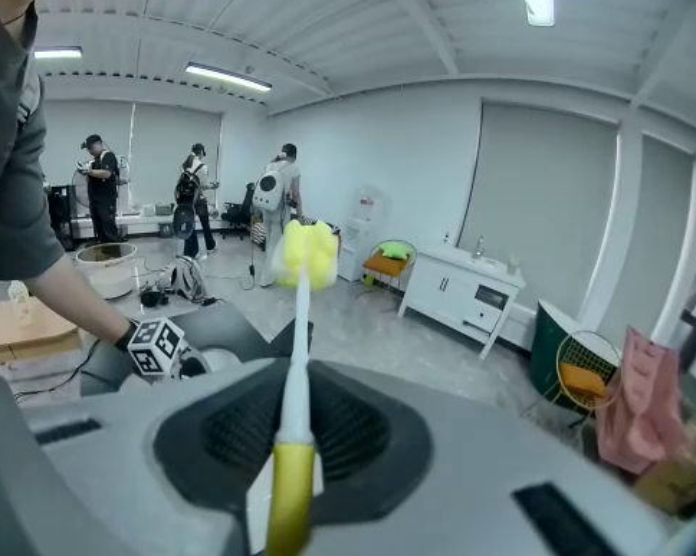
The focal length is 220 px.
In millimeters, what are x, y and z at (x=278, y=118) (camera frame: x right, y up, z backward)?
(-1332, 3338, -3638)

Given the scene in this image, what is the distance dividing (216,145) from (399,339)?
184.61 inches

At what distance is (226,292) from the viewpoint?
6.893ft

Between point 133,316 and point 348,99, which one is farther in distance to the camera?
point 348,99

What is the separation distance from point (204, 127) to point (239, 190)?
152.6 cm

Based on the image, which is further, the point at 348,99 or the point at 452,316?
the point at 348,99

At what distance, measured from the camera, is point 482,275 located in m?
1.874

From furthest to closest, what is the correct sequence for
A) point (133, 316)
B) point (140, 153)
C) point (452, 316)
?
point (140, 153), point (452, 316), point (133, 316)

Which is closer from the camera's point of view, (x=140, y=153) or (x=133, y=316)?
(x=133, y=316)

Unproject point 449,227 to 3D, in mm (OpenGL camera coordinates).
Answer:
(1180, 554, -2417)

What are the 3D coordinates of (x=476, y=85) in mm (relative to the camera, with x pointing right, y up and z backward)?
(1555, 2048, -1779)

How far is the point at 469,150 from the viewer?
81.52 inches

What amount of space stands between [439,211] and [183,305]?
2.904m

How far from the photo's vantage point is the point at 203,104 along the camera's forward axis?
272.3cm

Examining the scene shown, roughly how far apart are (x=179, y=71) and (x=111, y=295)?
11.594ft

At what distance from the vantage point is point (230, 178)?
3796 millimetres

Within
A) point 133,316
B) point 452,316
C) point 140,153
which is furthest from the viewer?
point 140,153

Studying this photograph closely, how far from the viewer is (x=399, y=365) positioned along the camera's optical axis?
174.1 cm

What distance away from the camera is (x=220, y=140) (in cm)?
331.5

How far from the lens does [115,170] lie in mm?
1477

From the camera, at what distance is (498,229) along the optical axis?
2201 millimetres

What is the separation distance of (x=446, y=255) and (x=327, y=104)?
300.7cm

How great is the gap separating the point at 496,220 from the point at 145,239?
519.7 cm
